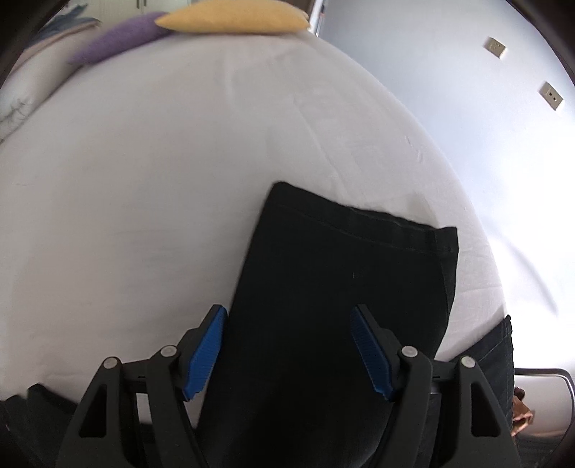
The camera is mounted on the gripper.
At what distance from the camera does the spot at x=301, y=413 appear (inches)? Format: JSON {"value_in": 5.1}
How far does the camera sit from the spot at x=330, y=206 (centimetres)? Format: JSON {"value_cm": 20.0}
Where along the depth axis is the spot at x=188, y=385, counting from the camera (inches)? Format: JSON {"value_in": 2.4}
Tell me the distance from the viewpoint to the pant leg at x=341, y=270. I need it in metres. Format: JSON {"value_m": 0.176}
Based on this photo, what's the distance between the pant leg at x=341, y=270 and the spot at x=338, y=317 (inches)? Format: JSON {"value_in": 1.5}
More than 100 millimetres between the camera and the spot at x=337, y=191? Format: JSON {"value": true}
